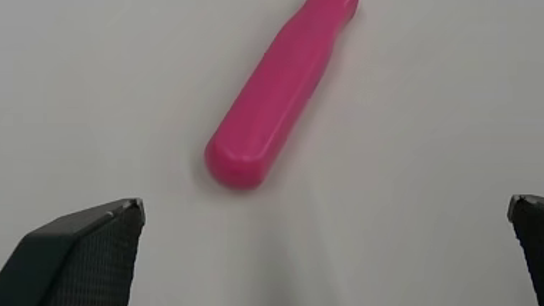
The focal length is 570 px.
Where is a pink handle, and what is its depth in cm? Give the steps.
Pixel: (247, 142)
Edges: (257, 67), (309, 97)
Size in the image = √((309 − 257)² + (97 − 67)²) = 60 px
Physical size ≈ 2.0 cm
Distance = focal length × physical size / size in the image = 570 × 2.0 / 60 = 19.0 cm
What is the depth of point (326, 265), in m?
0.17
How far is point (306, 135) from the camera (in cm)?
19.3
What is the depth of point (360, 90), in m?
0.20
